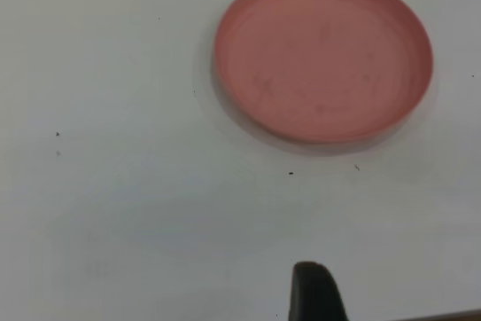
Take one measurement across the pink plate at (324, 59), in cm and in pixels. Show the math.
Real size: about 20.1 cm
Edge pixels: (215, 56), (431, 56)
Apparent size = 431 - 215 = 216 px
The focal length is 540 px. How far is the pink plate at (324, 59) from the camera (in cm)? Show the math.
Depth = focal length * real size / apparent size = 540 * 20.1 / 216 = 50.2 cm
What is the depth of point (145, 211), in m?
0.46
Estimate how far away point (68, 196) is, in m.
0.47
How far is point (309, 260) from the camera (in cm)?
43.8
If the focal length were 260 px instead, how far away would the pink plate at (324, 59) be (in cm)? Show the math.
Depth = focal length * real size / apparent size = 260 * 20.1 / 216 = 24.2 cm
